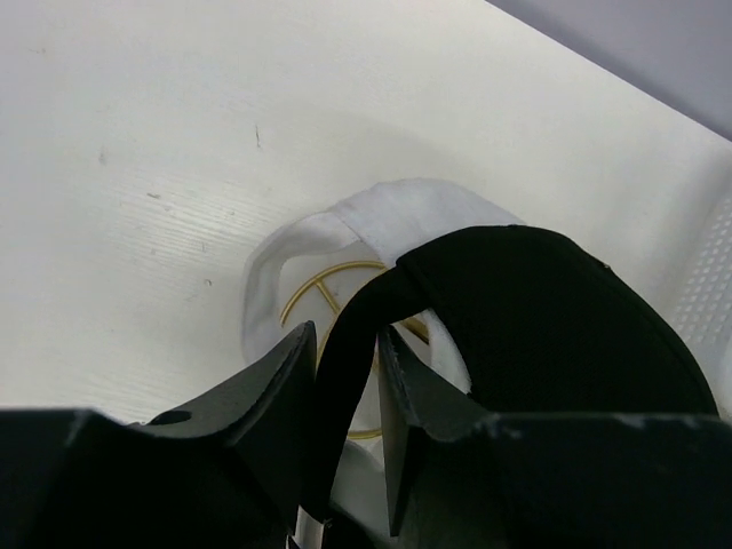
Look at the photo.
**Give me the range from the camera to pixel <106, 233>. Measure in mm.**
approximately 317 millimetres

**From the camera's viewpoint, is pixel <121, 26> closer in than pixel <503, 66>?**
yes

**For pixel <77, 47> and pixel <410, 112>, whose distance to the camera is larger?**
pixel <410, 112>

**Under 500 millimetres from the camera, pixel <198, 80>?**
yes

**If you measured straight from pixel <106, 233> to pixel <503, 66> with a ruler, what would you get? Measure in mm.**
approximately 353 millimetres

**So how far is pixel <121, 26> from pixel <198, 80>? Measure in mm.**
approximately 61 millimetres

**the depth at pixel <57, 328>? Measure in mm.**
approximately 310 millimetres

